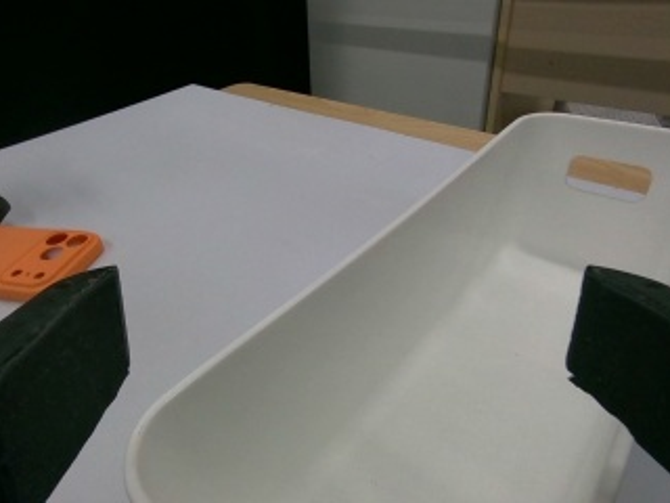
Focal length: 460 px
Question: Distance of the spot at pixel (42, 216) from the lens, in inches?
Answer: about 15.7 in

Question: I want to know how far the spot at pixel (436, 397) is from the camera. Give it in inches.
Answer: about 8.9 in

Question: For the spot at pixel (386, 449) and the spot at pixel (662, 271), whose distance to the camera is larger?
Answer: the spot at pixel (662, 271)

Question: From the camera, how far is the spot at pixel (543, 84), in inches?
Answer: about 54.4 in

